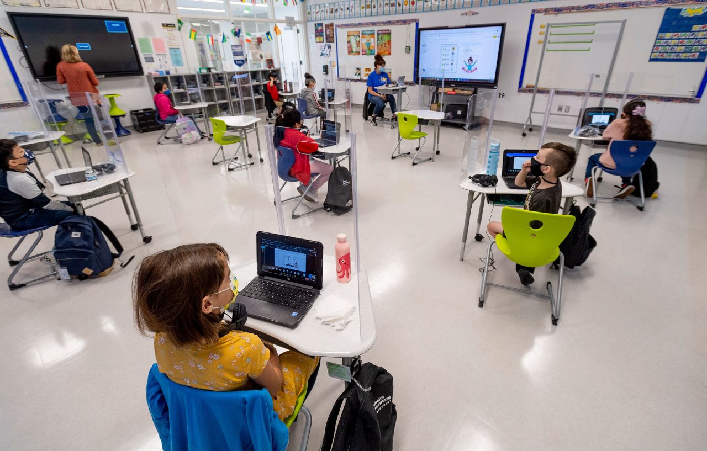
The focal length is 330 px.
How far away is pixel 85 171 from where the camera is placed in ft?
10.0

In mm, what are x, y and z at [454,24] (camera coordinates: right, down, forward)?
(2210, -4383, 7301)

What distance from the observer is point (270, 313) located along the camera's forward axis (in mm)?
1362

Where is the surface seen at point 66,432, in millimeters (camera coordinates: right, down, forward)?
(-1441, 1040, 1682)

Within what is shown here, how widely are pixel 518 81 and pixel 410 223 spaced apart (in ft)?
16.9

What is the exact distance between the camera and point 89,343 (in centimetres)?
220

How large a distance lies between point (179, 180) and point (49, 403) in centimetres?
356

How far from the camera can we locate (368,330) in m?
1.29

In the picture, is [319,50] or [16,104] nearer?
[16,104]

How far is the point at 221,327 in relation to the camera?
1.06 meters

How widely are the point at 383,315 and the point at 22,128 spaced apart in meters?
5.92

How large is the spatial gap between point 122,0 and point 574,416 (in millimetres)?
9860

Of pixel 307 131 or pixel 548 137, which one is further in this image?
pixel 548 137

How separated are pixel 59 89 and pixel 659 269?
9.81 metres

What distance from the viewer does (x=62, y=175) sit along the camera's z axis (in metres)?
2.98

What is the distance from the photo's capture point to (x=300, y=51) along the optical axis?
10.8 meters

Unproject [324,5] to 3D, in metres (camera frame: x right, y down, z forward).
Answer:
(-0.84, -6.35, 9.67)

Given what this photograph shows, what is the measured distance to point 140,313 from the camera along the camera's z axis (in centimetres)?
92

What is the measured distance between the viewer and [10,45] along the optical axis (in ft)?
20.1

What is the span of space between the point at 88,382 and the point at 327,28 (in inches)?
411

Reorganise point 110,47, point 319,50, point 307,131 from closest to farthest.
point 307,131 < point 110,47 < point 319,50

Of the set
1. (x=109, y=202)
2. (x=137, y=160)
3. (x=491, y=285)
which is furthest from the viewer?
(x=137, y=160)

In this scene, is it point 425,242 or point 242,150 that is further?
point 242,150
